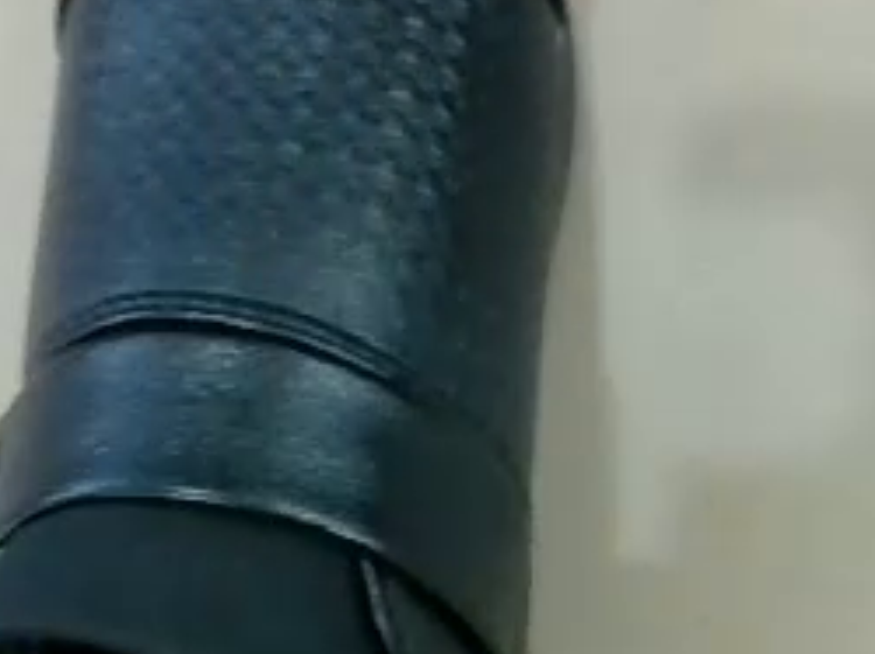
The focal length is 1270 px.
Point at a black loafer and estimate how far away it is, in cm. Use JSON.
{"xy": [253, 494], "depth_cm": 12.2}
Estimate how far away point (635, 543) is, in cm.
21.2
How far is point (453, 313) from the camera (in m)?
0.149
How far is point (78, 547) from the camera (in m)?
0.121
